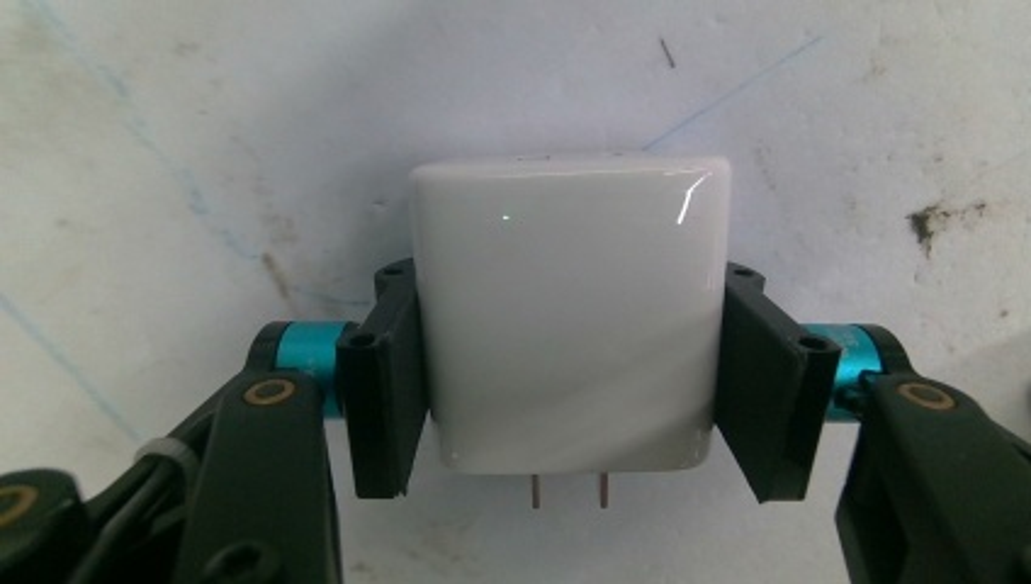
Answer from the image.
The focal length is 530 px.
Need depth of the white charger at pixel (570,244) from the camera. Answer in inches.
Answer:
2.6 in
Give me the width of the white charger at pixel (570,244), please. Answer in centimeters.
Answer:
4.1 cm
